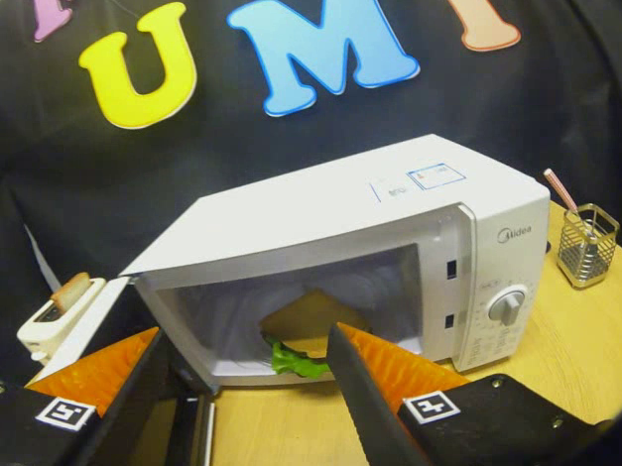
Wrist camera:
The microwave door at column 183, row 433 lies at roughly 26.6cm from the camera.
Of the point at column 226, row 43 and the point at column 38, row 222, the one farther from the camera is the point at column 38, row 222.
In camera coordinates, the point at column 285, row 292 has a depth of 47.9cm.
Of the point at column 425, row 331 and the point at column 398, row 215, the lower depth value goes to the point at column 398, row 215.
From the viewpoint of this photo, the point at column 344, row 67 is 56.9cm away.
